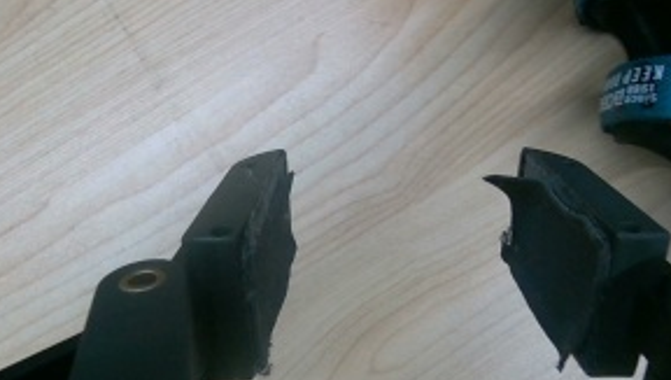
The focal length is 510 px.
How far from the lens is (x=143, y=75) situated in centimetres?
22.9

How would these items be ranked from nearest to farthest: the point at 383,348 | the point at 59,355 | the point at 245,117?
the point at 59,355, the point at 383,348, the point at 245,117

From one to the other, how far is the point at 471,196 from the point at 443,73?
0.055 m

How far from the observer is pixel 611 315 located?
7.8cm

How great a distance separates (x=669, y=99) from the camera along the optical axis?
0.475 ft

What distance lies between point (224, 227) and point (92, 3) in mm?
203

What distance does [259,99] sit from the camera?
0.220 m

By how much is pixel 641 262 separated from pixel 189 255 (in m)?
0.070

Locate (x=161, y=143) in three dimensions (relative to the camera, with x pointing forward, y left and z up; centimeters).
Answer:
(22.1, 7.3, 2.0)

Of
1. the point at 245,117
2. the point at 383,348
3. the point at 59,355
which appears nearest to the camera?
the point at 59,355

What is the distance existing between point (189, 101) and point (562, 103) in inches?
6.23

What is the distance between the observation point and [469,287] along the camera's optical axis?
0.194m

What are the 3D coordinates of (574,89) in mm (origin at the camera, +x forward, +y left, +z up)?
(206, -100, 42)

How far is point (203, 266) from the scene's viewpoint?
0.263 feet

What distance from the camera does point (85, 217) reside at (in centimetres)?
21.8

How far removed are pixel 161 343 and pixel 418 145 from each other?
0.523 ft

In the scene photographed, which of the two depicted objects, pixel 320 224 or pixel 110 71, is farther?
pixel 110 71

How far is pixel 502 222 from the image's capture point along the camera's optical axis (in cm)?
19.9

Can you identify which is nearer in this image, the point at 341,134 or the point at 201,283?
the point at 201,283

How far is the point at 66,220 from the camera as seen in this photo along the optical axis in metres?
0.218

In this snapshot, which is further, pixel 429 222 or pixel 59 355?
pixel 429 222

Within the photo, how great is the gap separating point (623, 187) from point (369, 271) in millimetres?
108

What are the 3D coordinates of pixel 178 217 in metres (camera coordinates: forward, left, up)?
(0.213, 0.064, -0.012)
